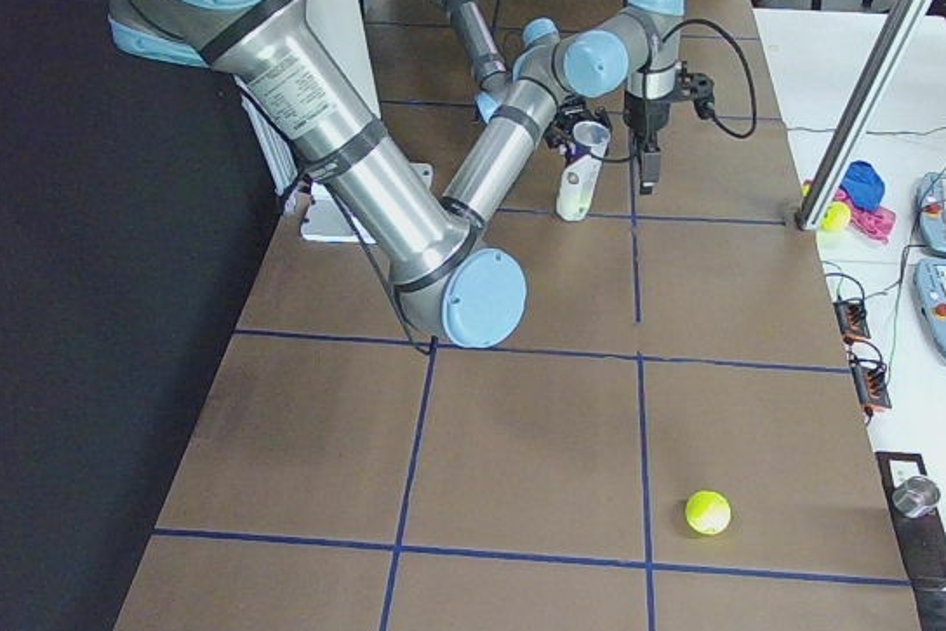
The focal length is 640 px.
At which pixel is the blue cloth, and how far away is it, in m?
(863, 185), 1.669 m
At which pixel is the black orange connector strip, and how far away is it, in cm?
(870, 379), 128.7 cm
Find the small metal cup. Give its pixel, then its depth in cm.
(917, 494), 109.4 cm
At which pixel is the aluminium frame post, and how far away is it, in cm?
(910, 6), 103.6 cm
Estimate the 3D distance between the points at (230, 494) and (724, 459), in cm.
84.3
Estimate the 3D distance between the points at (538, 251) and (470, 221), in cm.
53.6
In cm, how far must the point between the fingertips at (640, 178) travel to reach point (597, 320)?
29.9
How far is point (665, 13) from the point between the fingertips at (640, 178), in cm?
30.2
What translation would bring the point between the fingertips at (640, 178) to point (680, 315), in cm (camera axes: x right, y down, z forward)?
11.7, 22.3, 18.8
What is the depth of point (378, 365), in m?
1.23
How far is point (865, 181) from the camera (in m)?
1.69
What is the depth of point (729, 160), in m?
1.59
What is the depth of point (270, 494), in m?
1.08
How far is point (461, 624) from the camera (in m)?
0.96
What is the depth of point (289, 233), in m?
1.43
